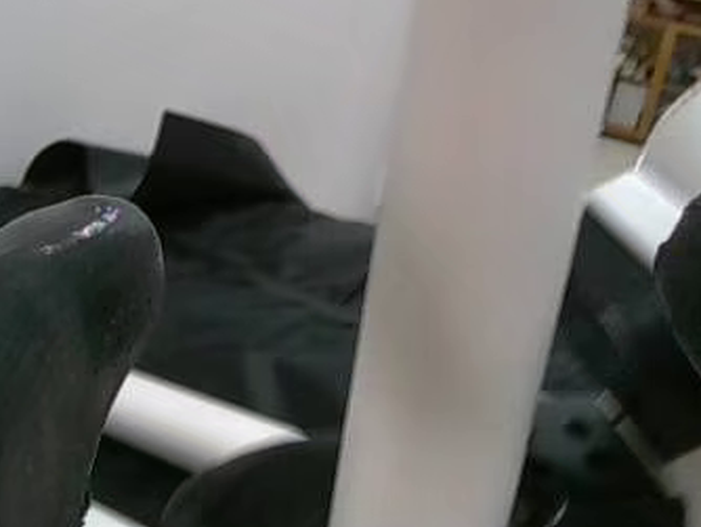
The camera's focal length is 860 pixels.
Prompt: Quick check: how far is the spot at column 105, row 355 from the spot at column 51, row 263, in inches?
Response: 0.4 inches

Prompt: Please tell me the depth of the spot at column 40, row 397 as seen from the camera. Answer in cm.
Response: 6.8 centimetres from the camera.

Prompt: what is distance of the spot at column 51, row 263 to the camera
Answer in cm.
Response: About 7.8 centimetres from the camera.

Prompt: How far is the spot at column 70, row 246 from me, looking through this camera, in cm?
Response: About 8.2 centimetres.

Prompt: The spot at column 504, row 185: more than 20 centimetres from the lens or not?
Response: no

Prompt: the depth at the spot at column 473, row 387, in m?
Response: It's 0.152 metres away.

